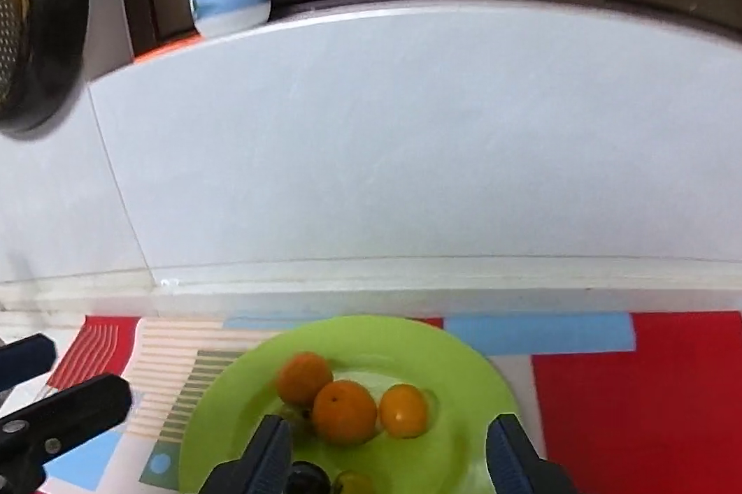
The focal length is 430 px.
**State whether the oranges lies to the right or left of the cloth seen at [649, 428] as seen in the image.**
Left.

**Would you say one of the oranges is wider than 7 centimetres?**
Nope.

